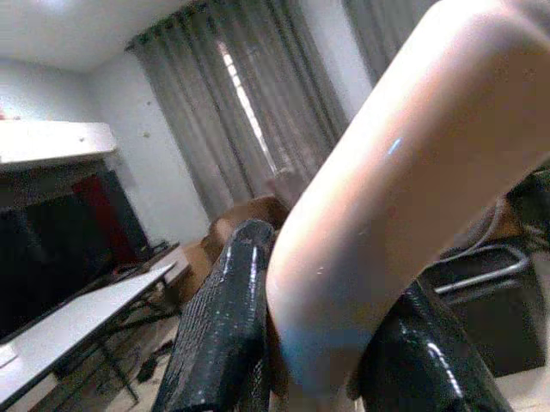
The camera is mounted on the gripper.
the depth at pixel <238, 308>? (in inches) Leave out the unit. 2.3
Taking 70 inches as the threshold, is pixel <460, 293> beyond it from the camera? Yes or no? No.
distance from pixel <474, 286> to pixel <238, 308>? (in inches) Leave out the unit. 40.7
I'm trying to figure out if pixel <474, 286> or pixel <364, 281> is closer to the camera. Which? pixel <364, 281>
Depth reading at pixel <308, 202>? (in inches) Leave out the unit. 2.4
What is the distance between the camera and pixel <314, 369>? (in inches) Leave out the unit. 2.4
